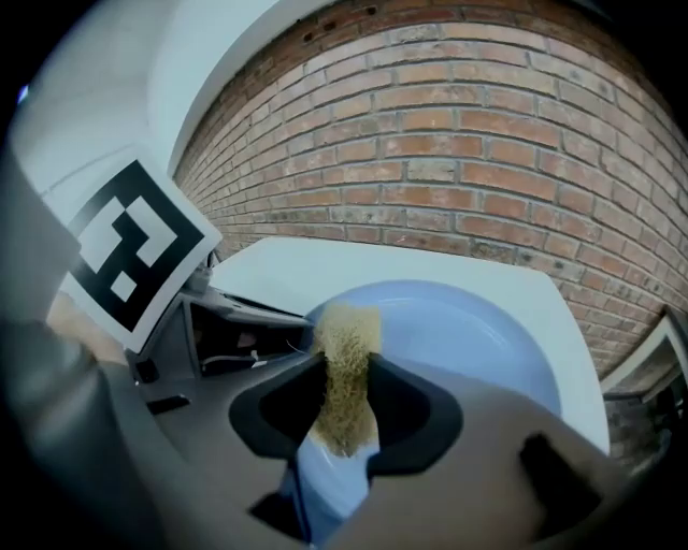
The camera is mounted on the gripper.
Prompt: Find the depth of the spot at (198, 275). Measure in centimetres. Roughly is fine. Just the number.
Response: 7

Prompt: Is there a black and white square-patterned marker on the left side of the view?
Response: Yes.

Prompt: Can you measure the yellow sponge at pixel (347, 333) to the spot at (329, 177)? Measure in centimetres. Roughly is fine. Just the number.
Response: 48

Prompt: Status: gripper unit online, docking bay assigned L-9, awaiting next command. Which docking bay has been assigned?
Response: Bay L-9

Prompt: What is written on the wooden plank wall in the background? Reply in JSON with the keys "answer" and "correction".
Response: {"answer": null, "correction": "The wall is made of bricks, not wooden planks, and no writing is visible on it."}

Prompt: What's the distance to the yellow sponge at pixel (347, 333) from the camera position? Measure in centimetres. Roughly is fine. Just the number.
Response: 10

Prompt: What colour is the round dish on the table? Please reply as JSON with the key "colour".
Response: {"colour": "blue"}

